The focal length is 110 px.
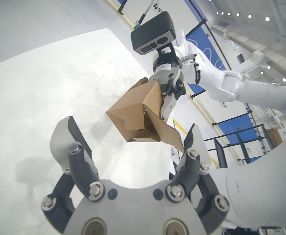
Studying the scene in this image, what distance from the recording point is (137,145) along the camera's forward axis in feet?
1.228

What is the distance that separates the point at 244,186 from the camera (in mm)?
325

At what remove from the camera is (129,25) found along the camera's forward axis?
233.3cm

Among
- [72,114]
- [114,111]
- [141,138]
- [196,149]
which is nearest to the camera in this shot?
[196,149]

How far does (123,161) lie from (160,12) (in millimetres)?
2964

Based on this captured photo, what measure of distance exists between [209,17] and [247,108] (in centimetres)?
396.5

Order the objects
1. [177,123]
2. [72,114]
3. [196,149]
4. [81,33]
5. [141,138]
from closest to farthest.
[196,149] < [141,138] < [72,114] < [81,33] < [177,123]

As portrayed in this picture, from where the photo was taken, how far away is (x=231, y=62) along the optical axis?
12.503ft

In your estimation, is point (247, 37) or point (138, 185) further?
point (247, 37)

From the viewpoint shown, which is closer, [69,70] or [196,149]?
[196,149]

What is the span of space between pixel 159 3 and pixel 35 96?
9.658 ft

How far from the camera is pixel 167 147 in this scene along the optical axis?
0.504 m

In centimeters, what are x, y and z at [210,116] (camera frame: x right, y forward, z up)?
(234.5, 332.5, 8.3)

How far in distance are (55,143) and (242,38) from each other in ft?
18.832

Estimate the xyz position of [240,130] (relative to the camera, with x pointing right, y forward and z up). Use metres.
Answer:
(3.108, 3.032, -0.316)

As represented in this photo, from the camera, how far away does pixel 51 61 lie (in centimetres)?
26.8

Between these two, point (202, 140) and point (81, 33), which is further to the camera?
point (81, 33)

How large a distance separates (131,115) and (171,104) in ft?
0.251

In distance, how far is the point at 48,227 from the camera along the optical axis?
156mm

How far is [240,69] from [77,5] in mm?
5223

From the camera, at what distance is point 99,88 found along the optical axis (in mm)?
348

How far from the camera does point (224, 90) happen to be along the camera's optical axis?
37.7cm

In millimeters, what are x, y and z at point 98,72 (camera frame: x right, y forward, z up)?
(-134, 373, 167)
